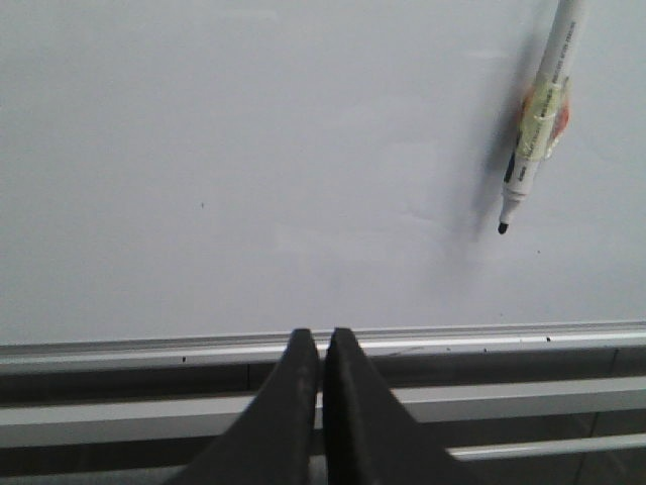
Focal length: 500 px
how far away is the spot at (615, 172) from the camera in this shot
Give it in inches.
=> It's about 11.6in away.
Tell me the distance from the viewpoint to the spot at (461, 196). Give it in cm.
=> The depth is 28.9cm.
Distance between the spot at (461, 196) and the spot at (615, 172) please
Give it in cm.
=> Somewhere around 9.3cm.
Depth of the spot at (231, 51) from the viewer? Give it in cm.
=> Looks like 24.3cm.
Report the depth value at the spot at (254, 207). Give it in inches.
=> Depth: 10.8in.
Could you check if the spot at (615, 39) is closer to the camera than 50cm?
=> Yes.
